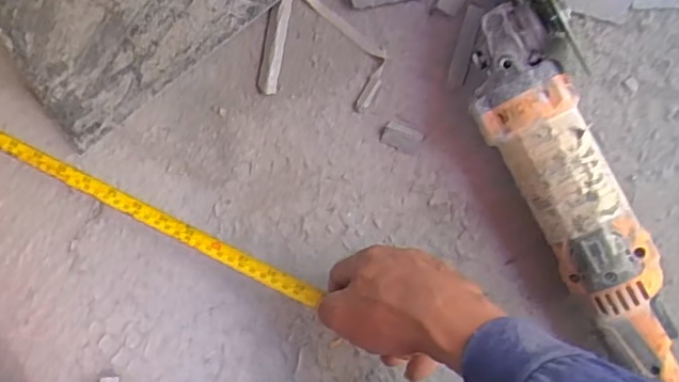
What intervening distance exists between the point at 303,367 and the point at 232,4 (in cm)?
31.1

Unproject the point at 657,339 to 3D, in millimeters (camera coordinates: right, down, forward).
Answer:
(234, 110, 447)

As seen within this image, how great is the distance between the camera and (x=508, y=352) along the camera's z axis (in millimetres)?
311

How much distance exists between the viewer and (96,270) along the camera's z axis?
0.564 meters

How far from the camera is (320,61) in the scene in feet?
1.758

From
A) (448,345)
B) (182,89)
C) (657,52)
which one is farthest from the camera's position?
(182,89)

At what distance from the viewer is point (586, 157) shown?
1.437 ft

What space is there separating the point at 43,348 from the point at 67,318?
3.9 cm

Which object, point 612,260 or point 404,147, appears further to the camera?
point 404,147

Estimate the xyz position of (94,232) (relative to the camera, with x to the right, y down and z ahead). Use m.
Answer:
(-0.228, 0.038, 0.565)

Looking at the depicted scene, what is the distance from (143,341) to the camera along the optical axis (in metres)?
0.556

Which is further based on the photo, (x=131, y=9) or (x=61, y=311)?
(x=61, y=311)

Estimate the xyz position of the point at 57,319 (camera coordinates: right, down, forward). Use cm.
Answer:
(-26.5, 12.1, 56.9)

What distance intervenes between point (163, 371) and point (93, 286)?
0.338 feet

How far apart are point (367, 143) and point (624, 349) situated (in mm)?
257

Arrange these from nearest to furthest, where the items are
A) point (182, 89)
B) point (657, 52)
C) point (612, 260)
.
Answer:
point (612, 260) < point (657, 52) < point (182, 89)

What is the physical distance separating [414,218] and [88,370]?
33.4cm

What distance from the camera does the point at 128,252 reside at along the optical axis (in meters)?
0.559

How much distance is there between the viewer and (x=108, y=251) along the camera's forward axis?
22.14 inches

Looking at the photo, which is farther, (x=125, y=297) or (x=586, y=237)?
(x=125, y=297)

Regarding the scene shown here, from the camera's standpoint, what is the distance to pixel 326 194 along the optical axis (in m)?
0.534

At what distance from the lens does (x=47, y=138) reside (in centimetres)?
56.6

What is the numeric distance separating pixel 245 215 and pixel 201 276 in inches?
2.74
